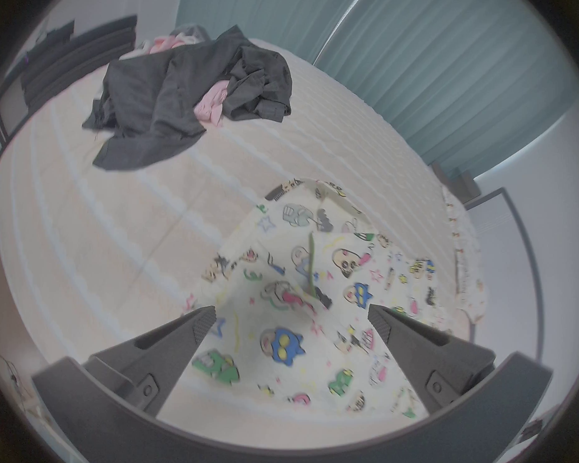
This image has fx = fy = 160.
foreground pick, point x=189, y=339 vs point x=260, y=191: Point x=189, y=339
point x=260, y=112 z distance from camera: 11 in
point x=410, y=240 z-depth: 15 in
point x=236, y=126 depth: 10 in
point x=310, y=173 or point x=423, y=145 farther away: Point x=423, y=145
spatial distance point x=423, y=145 to point x=189, y=339: 67 in
